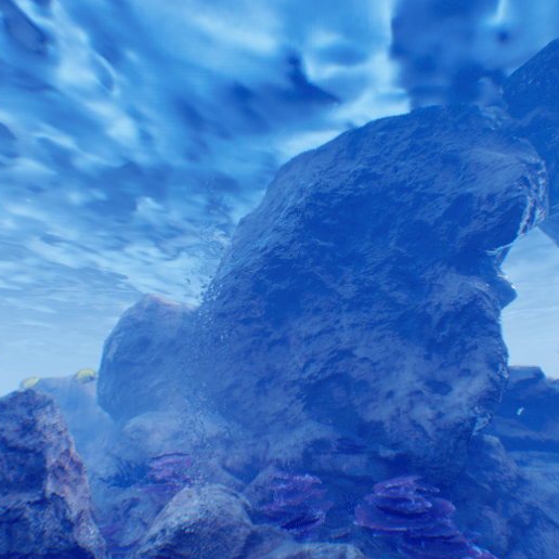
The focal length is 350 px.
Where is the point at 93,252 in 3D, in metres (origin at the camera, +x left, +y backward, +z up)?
(9.42, -18.46, 1.37)

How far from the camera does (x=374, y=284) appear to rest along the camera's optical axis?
984cm

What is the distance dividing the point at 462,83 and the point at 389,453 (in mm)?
9794

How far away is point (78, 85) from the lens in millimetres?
9334

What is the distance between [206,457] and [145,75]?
9636 millimetres

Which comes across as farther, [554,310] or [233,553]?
[554,310]

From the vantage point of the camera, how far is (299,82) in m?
9.25

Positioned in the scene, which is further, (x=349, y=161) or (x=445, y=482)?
(x=349, y=161)

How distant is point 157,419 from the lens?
384 inches

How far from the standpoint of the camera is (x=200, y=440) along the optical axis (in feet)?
29.8

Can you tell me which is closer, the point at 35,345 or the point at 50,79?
the point at 50,79

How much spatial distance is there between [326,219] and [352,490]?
22.8ft

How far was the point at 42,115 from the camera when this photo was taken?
10244 millimetres

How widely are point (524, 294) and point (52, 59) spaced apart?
110 feet

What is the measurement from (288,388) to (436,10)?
971 cm

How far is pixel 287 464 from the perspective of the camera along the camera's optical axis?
796cm

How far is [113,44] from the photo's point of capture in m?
8.33

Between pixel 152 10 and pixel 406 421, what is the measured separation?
34.7 ft

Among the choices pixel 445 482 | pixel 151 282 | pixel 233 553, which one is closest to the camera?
pixel 233 553

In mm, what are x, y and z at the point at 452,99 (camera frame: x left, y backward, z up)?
(-5080, -9740, 5282)

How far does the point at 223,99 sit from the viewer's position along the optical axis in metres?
9.74

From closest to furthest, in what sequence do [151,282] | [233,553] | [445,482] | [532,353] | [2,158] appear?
1. [233,553]
2. [445,482]
3. [2,158]
4. [151,282]
5. [532,353]

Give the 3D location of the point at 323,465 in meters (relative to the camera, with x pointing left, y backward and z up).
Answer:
(-1.03, -7.92, -4.24)
